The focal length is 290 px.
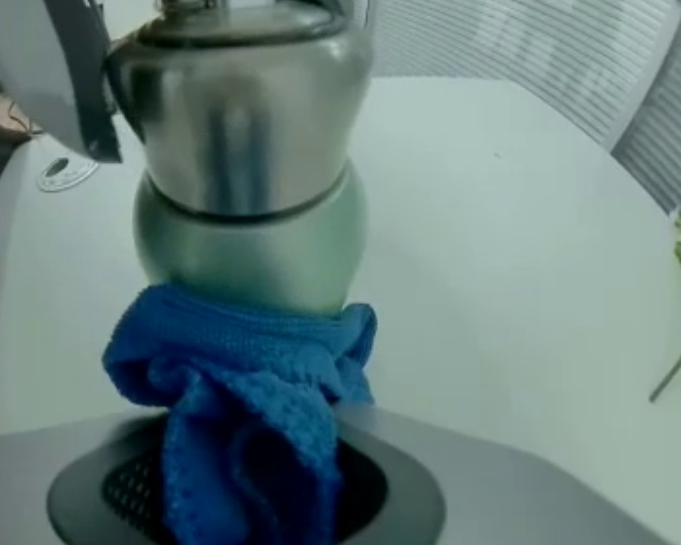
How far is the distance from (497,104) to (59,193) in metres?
0.529

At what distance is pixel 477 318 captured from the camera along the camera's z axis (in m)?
0.175

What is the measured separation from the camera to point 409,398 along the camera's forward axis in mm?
142

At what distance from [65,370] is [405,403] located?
0.558 feet

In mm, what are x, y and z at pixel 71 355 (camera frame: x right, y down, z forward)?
(-134, 47, 108)

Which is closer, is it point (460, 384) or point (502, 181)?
point (460, 384)

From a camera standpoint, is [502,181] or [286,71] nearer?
[286,71]

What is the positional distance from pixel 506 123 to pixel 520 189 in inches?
5.76

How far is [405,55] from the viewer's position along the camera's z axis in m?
1.007

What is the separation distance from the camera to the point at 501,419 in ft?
0.475

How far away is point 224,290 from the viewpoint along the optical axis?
2.72 inches

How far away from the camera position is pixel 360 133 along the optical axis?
264 mm

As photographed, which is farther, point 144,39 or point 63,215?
point 63,215

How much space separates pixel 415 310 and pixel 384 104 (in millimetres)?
249

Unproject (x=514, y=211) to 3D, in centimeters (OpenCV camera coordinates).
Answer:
(14.8, -4.8, 24.1)

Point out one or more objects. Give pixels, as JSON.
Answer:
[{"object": "drink container", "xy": [240, 148]}, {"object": "blue cloth", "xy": [240, 401]}]

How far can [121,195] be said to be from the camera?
0.169 meters

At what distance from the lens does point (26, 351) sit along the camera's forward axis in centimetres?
10.0
